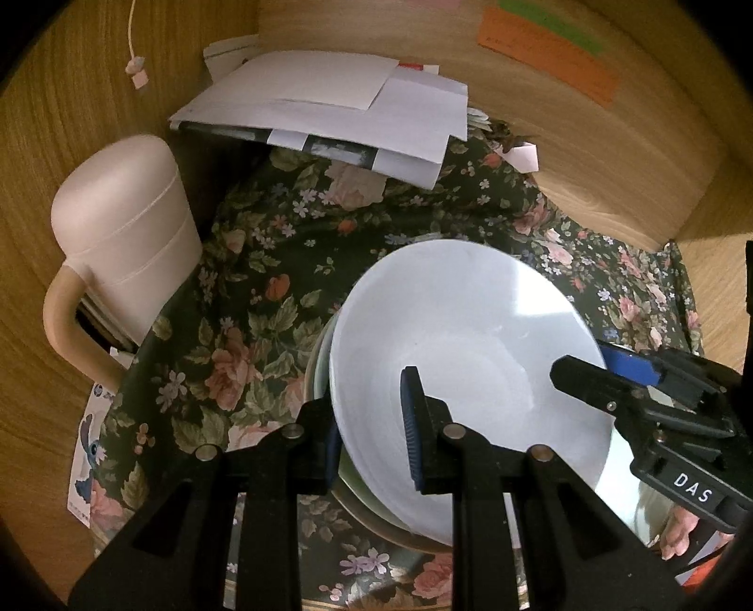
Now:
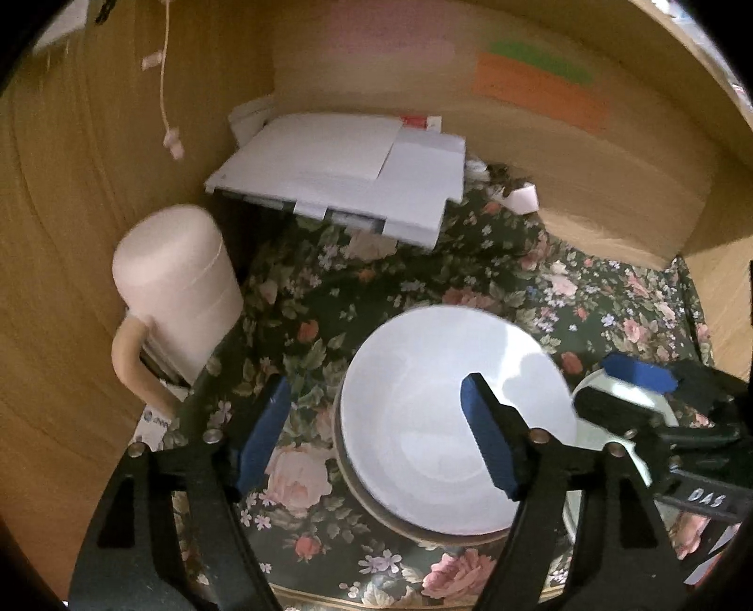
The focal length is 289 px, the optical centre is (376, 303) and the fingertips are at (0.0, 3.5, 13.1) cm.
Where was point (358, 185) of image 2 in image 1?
[346, 115]
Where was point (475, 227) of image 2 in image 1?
[473, 179]
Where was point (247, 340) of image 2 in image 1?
[205, 295]
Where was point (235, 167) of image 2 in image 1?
[205, 100]
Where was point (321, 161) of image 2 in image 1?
[305, 90]
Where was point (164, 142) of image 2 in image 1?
[126, 69]
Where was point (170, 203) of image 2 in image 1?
[127, 135]
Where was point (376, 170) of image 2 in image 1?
[368, 101]
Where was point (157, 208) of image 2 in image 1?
[111, 142]
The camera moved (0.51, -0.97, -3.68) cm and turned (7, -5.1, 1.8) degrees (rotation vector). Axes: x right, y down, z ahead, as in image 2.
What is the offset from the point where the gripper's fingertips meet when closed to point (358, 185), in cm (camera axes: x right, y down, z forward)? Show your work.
Match in image 1: (346, 115)
Lens distortion: too large to triangulate
Depth: about 20.2 cm
Right of the camera: about -1.3 cm
Down from the camera: about -8.8 cm
Offset = (right, down, depth) - fingertips = (-1.3, -8.8, 20.2) - (0.0, 3.5, 13.1) = (-1.3, -12.3, 7.1) cm
Would the fingertips close on that exact spot? no
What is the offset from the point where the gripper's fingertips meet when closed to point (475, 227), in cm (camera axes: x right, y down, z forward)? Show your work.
Match in image 1: (473, 179)
Lens distortion: too large to triangulate
Depth: about 28.3 cm
Right of the camera: about 10.4 cm
Down from the camera: about -8.0 cm
Offset = (right, down, depth) - fingertips = (10.4, -8.0, 28.3) - (0.0, 3.5, 13.1) = (10.4, -11.5, 15.2) cm
Would the fingertips close on that exact spot? no
